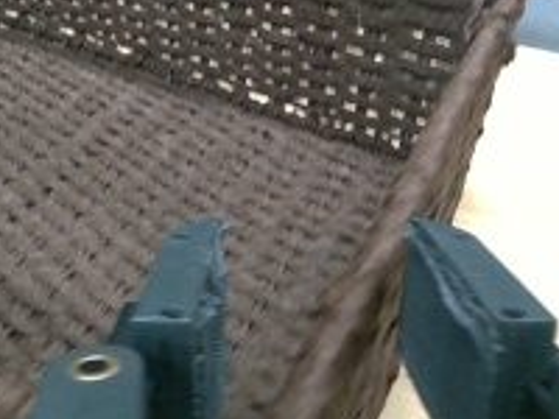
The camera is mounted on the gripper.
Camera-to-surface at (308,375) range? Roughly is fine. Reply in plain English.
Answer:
Looking through the camera, the surface at (308,375) is about 3 inches away.
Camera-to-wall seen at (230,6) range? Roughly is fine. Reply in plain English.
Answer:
Looking through the camera, the wall seen at (230,6) is about 13 inches away.
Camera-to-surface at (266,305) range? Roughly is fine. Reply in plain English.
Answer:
Looking through the camera, the surface at (266,305) is about 10 inches away.
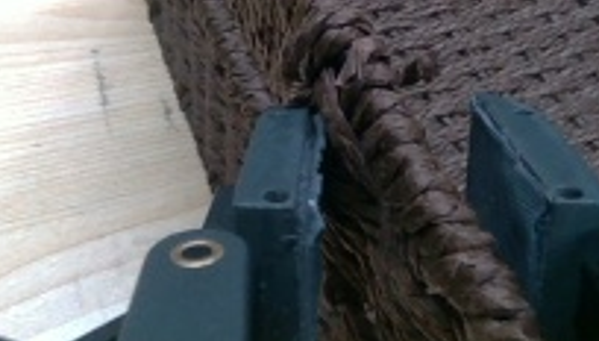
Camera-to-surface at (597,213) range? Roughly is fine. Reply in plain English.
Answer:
Looking through the camera, the surface at (597,213) is about 3 inches away.
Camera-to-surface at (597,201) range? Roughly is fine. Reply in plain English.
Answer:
Looking through the camera, the surface at (597,201) is about 3 inches away.
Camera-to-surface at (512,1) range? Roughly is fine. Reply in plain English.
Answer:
Looking through the camera, the surface at (512,1) is about 11 inches away.
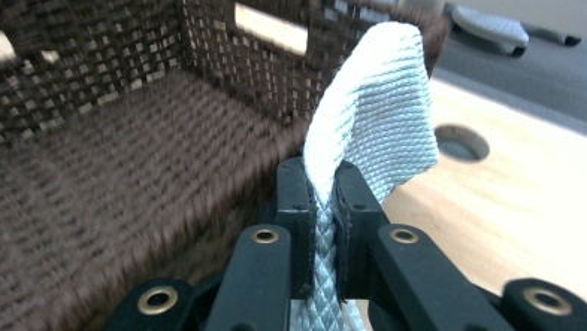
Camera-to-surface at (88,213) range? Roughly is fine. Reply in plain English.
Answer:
Looking through the camera, the surface at (88,213) is about 8 inches away.
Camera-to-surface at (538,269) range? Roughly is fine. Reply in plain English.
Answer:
Looking through the camera, the surface at (538,269) is about 8 inches away.
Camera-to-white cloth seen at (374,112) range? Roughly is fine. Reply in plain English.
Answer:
Looking through the camera, the white cloth seen at (374,112) is about 5 inches away.
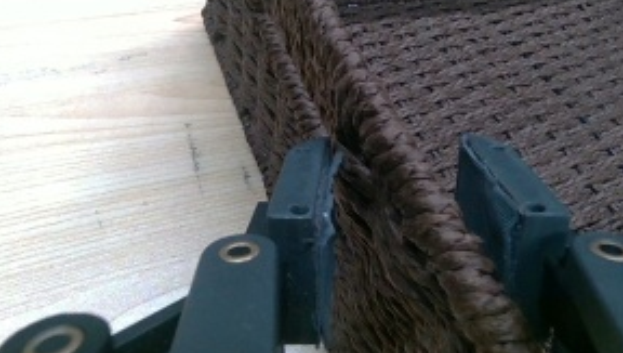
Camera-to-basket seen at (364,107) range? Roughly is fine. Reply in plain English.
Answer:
Looking through the camera, the basket seen at (364,107) is about 4 inches away.
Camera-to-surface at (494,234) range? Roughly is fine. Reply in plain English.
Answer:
Looking through the camera, the surface at (494,234) is about 3 inches away.
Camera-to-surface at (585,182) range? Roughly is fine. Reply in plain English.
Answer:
Looking through the camera, the surface at (585,182) is about 9 inches away.
